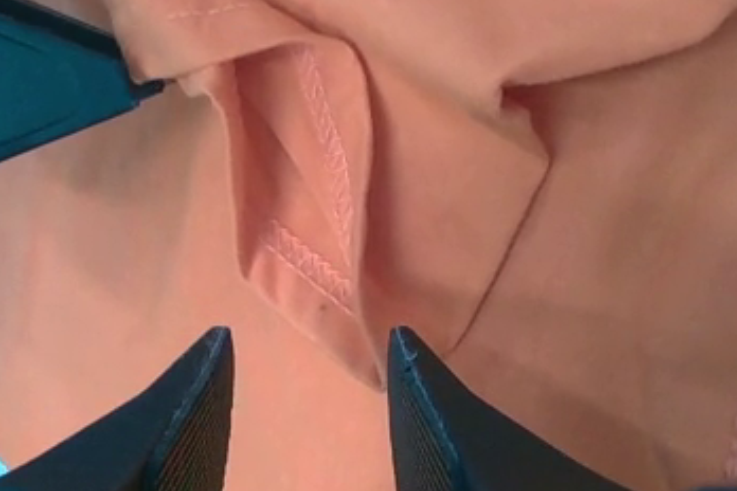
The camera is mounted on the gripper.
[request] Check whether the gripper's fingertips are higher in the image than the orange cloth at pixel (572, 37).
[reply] no
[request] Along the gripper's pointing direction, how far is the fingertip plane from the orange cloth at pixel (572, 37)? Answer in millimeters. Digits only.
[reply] 37
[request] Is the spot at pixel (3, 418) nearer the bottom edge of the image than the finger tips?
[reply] yes
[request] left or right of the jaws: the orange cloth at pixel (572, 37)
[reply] right
